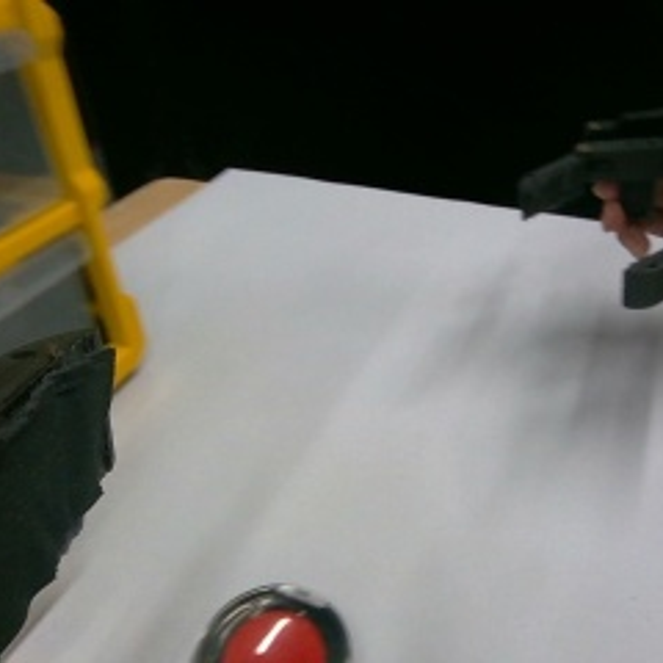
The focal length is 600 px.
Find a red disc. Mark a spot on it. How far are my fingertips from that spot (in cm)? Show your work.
Where the fingertips would meet: at (399, 371), depth ≈ 11.4 cm
Red disc: at (277, 636), depth ≈ 23.9 cm
Forward = object depth - fingertip depth = 23.9 - 11.4 = 12.5 cm
Right of the fingertips ≈ -3.8 cm
Down from the fingertips ≈ 11.5 cm
Distance = √(forward² + right² + down²) = √(12.5² + (-3.8)² + 11.5²) = 17.4 cm
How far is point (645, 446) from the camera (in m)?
0.325
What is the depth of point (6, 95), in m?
0.269
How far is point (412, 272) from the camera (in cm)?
47.3
